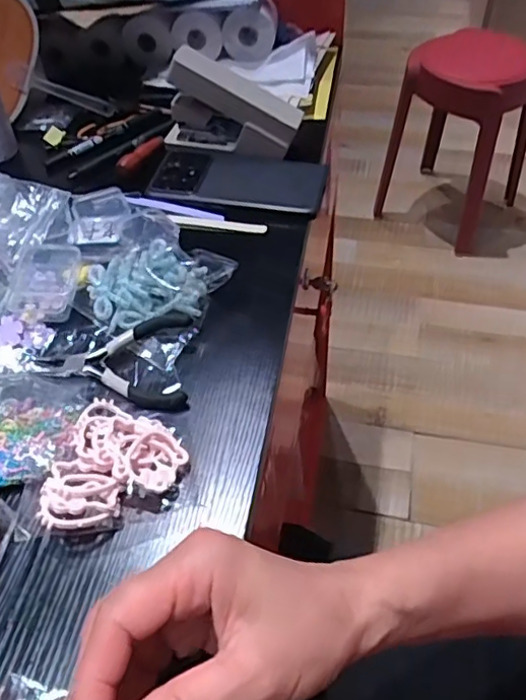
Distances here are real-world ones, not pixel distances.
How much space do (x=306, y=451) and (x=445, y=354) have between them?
1.273 ft

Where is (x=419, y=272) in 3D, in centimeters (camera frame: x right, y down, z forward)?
(38.1, -18.9, 145.3)

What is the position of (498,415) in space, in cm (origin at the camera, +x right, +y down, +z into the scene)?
(47.4, 13.2, 121.8)

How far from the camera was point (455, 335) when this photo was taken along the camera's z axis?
1.344 metres

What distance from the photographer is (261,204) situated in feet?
1.697

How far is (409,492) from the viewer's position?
115.6 centimetres

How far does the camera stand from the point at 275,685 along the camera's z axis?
24.2 cm

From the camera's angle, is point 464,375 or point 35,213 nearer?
point 35,213

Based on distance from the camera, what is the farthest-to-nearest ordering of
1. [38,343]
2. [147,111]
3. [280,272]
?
1. [147,111]
2. [280,272]
3. [38,343]

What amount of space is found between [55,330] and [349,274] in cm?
110.2

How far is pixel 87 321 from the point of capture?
441 millimetres

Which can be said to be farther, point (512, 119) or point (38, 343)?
point (512, 119)

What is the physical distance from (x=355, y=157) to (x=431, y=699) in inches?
56.99

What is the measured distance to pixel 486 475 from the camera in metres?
1.167

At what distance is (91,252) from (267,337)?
178 mm

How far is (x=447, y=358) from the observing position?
1309mm

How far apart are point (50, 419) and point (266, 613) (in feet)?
0.660

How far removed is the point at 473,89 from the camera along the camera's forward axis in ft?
3.918

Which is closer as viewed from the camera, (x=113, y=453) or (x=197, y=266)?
(x=113, y=453)

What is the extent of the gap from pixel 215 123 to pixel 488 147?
3.192 ft

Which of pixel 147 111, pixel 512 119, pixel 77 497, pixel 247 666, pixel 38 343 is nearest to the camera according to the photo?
pixel 247 666

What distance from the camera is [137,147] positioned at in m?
0.580

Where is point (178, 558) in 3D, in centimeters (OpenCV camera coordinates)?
(-3.7, 9.0, 25.9)
